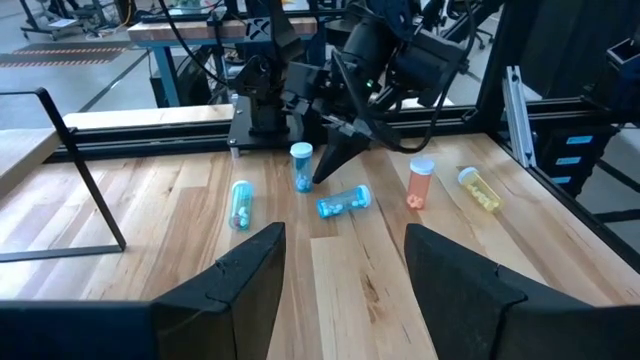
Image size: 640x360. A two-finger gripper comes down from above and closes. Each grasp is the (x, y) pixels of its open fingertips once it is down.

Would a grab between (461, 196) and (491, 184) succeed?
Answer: Yes

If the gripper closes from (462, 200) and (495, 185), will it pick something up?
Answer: Yes

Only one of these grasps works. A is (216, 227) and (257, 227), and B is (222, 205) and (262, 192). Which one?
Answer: B

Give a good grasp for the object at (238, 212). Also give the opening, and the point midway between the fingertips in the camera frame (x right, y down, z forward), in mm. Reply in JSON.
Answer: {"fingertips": [[227, 204], [256, 204]], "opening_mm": 35, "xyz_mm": [-98, 26, 395]}

